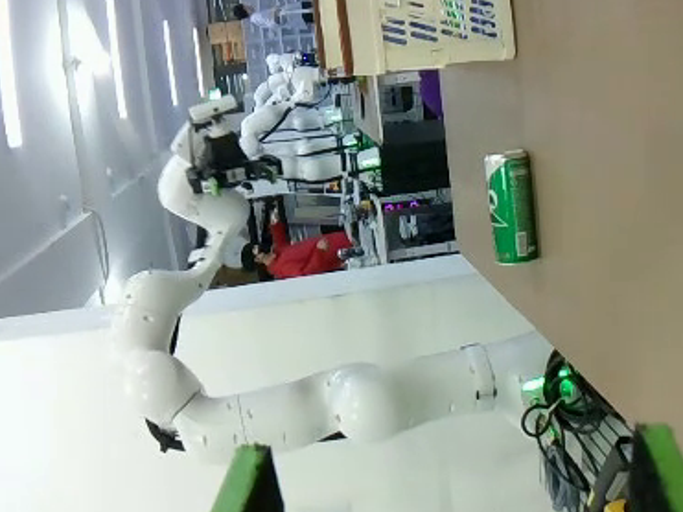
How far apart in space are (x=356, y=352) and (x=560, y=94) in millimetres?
1314

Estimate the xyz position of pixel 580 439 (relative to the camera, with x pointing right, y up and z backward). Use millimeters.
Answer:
(340, -267, -898)

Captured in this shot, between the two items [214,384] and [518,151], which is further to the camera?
[214,384]

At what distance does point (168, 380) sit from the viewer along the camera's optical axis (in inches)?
40.60

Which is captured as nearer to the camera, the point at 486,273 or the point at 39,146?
the point at 486,273

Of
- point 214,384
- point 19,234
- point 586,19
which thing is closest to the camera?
point 586,19

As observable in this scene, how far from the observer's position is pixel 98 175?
12.234 ft

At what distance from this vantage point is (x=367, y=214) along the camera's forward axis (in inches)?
108.52

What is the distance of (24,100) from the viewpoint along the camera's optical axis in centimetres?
287.7

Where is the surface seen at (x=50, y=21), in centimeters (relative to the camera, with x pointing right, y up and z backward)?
(-154.4, 120.2, -314.0)

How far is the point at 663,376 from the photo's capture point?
1.580 feet

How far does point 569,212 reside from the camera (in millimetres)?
634

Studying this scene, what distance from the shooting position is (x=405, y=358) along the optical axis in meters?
1.86

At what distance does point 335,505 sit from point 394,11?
1.63 metres

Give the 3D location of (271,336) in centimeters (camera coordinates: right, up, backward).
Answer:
(-19.3, -21.8, -181.8)

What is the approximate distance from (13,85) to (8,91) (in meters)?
0.07

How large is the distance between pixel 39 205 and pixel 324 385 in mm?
2495

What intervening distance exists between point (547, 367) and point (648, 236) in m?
0.51

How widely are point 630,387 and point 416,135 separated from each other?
2.55 metres

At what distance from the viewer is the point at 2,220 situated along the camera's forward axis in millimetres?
2635

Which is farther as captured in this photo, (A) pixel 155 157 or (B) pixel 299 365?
(A) pixel 155 157

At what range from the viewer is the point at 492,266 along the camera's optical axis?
943 millimetres

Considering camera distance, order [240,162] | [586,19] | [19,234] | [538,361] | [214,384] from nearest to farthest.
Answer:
[586,19] < [538,361] < [240,162] < [214,384] < [19,234]
